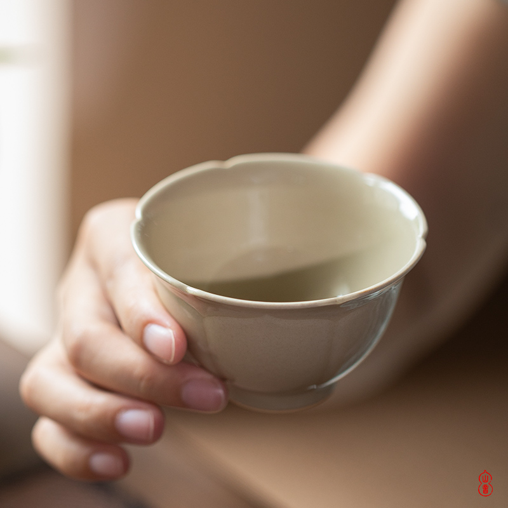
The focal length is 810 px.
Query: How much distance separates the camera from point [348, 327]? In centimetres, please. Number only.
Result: 19.7
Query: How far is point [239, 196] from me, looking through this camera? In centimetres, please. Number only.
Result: 24.8
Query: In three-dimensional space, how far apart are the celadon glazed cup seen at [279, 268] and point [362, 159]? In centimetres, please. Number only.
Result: 11.6
